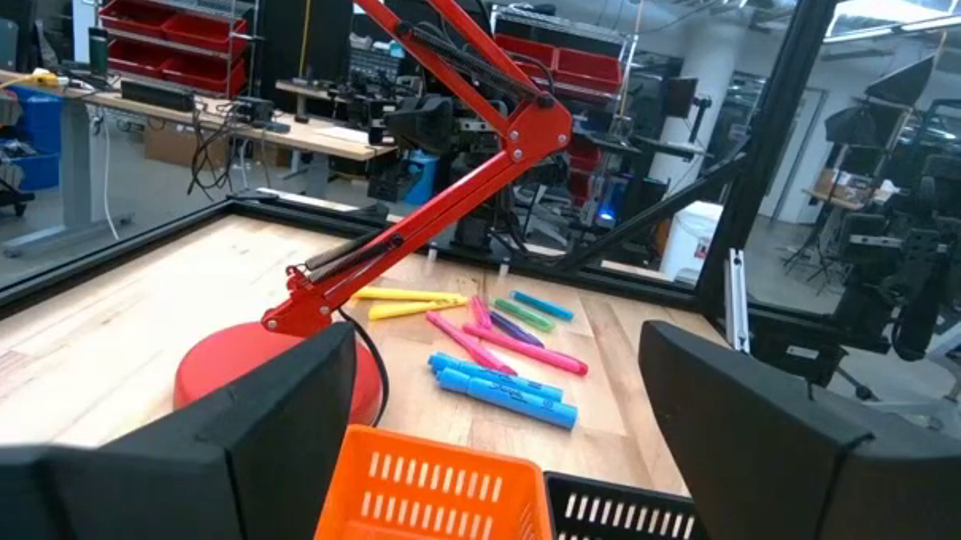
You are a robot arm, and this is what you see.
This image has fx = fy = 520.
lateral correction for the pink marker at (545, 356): Right.
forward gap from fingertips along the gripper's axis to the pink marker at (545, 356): 36 cm.
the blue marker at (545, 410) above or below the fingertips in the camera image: Below.
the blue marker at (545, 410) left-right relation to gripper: Right.
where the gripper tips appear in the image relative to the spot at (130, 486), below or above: Above.
